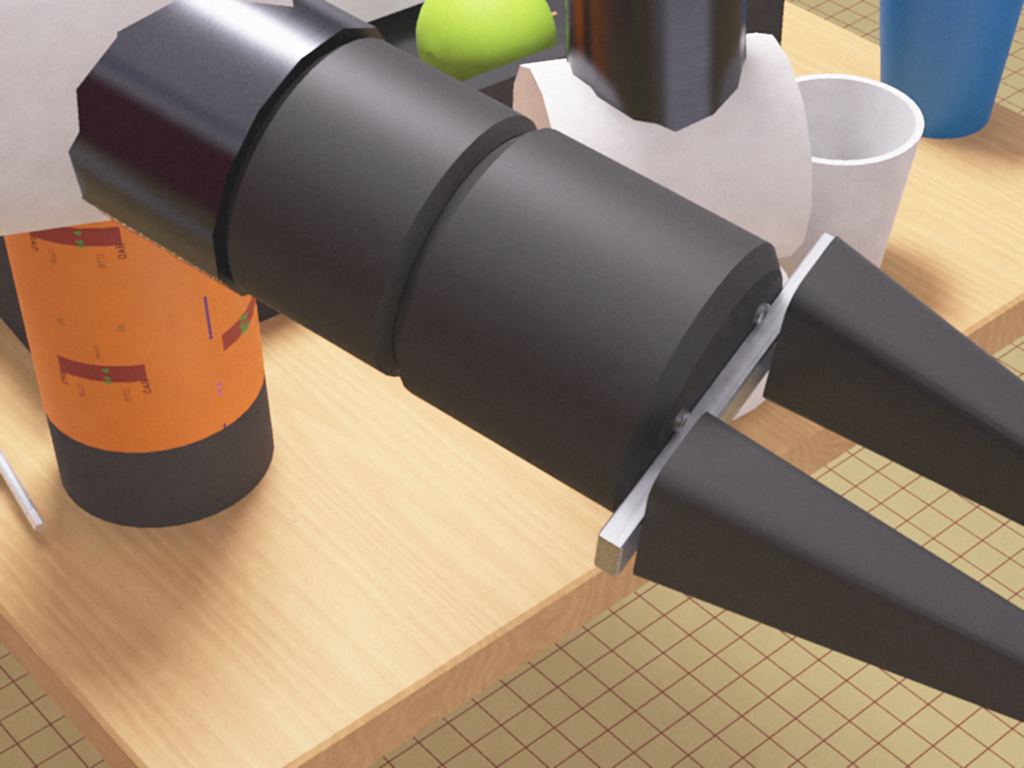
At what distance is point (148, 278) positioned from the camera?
2.209 ft

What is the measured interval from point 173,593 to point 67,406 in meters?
0.08

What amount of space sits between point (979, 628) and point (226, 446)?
1.388 feet

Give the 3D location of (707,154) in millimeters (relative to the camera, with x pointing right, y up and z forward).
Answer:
(74, 87, 722)

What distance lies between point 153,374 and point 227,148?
0.30 m

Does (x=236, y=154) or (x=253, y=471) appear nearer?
(x=236, y=154)

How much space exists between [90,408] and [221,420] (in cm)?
5.0

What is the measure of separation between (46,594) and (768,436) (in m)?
0.29

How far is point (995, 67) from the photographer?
36.66 inches

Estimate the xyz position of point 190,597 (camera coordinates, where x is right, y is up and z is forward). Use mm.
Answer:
(-122, -81, 718)

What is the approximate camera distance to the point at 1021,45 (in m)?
2.47

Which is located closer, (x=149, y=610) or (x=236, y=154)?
(x=236, y=154)

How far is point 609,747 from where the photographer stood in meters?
1.59

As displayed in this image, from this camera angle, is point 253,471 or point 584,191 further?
point 253,471

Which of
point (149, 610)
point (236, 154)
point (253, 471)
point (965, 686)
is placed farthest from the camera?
point (253, 471)

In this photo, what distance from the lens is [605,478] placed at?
395 mm

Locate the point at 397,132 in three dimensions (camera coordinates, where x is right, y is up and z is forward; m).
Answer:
(-0.024, 0.054, 0.405)

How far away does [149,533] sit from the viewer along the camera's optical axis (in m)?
0.75

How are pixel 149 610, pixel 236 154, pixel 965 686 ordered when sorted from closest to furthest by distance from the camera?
pixel 965 686, pixel 236 154, pixel 149 610

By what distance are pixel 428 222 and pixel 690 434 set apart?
0.07 meters

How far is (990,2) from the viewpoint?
89.7 centimetres

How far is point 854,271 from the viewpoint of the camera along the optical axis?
0.41m

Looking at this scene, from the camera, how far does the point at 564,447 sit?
39.6cm
